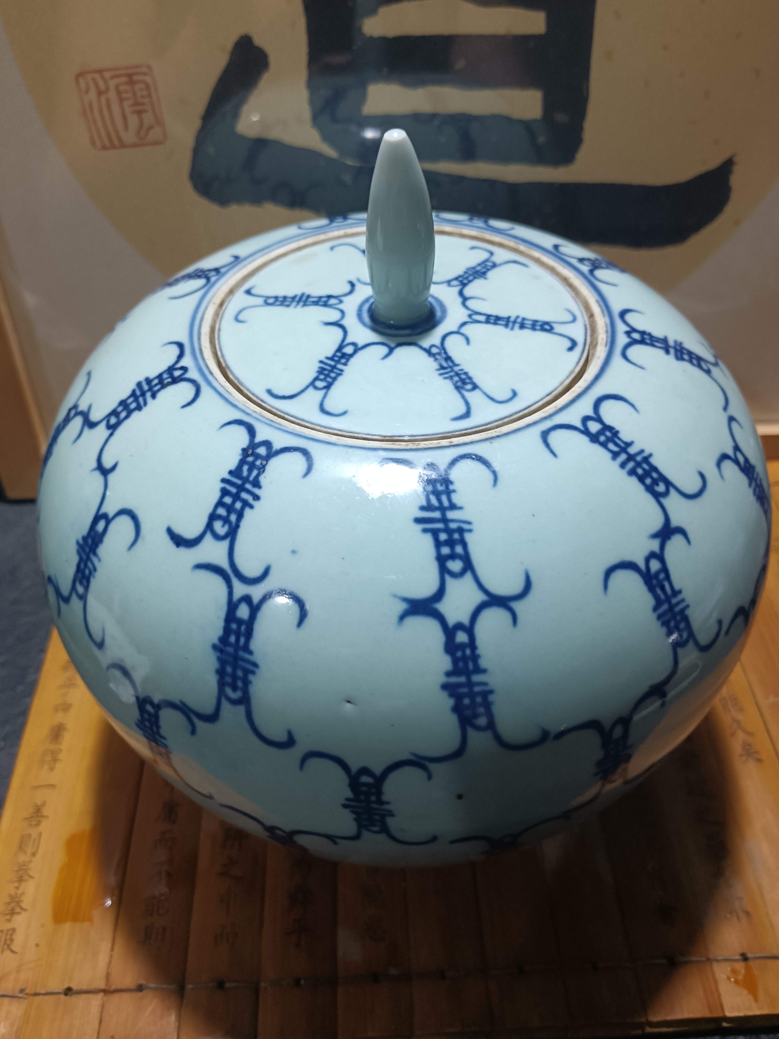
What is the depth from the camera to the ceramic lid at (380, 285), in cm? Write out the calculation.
Edge pixels: (501, 231), (303, 431)
Actual size across the view: about 7.7 cm
Apparent size = sqrt((501 - 303)^2 + (431 - 231)^2) = 281 px
Focal length: about 810 px
Distance from the camera = focal length * actual size / apparent size = 810 * 7.7 / 281 = 22.2 cm
